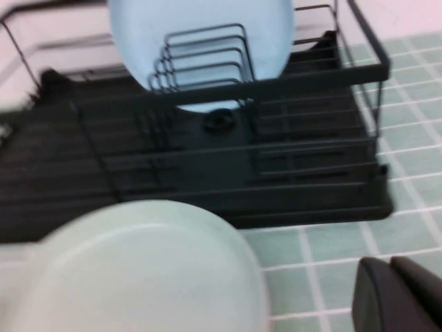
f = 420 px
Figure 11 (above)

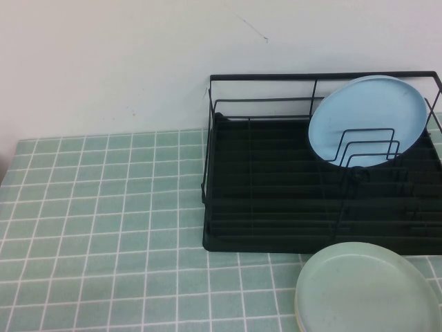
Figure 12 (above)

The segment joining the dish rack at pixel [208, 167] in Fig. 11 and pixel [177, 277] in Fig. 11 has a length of 114 millimetres.
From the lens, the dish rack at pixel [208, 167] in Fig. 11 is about 364 millimetres away.
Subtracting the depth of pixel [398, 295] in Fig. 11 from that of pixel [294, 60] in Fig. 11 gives 392 millimetres.
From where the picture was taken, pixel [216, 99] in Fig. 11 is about 268 millimetres away.
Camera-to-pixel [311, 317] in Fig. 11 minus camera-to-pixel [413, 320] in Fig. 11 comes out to 171 millimetres.
